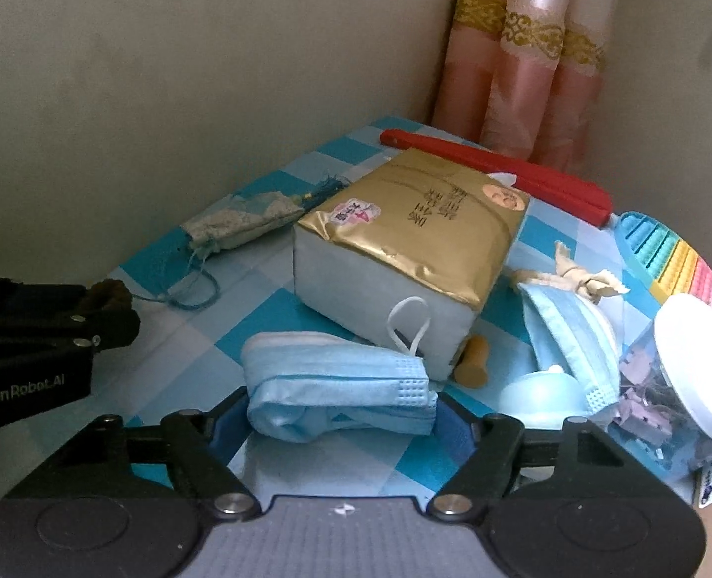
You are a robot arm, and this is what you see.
Q1. Which has the lower depth value, the gold tissue pack at x=407, y=248 or the folded blue face mask at x=339, y=392? Return JSON.
A1. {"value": "folded blue face mask"}

Q2. So how far away from us is the spot at x=316, y=419 in this picture, in millimeters? Return JSON.
A2. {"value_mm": 132}

Q3. Could you estimate how much farther the spot at x=496, y=125 is from the camera than the small wooden peg at x=474, y=365, in millimeters? Return JSON.
A3. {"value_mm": 281}

Q4. In this picture, how far from the camera is the red folded fan at x=552, y=186, in millimeters? Return JSON.
A4. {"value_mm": 343}

Q5. Looking at this photo, would you say the spot at x=305, y=362 is nearer to the camera than the spot at x=554, y=42? Return JSON.
A5. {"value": true}

Q6. Tell me the distance from the viewpoint to the spot at x=639, y=182. Give it in millimeters. Return JSON.
A6. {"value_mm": 784}

Q7. For this image, determine the depth of the spot at x=281, y=223. Give it in millimeters. Return JSON.
A7. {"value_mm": 233}

Q8. Please estimate how far the gold tissue pack at x=407, y=248 lies from the red folded fan at x=552, y=186. Give it in millimeters. Return JSON.
A8. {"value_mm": 277}

